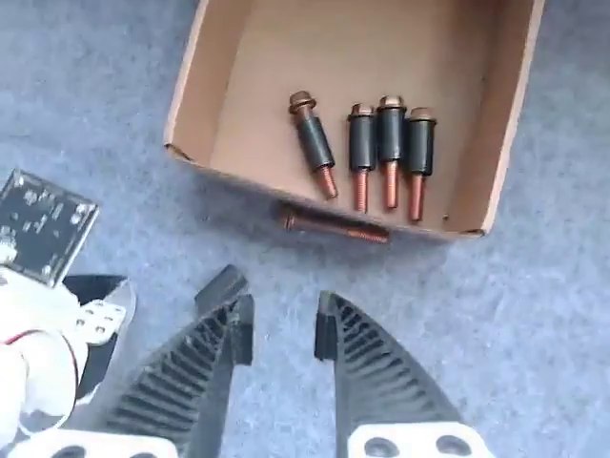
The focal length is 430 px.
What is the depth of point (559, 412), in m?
0.270
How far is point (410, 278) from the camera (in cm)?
28.7
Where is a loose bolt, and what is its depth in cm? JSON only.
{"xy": [335, 226], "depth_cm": 29.5}
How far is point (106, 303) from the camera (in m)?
0.278
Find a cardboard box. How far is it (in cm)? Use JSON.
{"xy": [276, 49], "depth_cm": 31.3}
